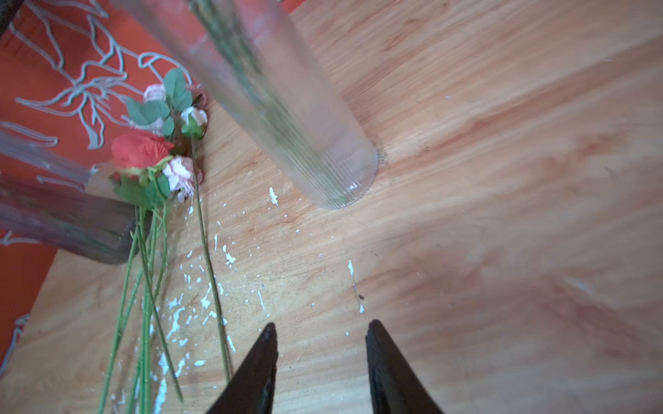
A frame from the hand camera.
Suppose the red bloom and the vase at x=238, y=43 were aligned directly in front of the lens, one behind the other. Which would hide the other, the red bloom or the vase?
The vase.
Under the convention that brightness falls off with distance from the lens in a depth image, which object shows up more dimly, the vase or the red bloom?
The red bloom.
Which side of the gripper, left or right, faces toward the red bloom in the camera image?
Left.
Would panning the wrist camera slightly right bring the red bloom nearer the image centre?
No.
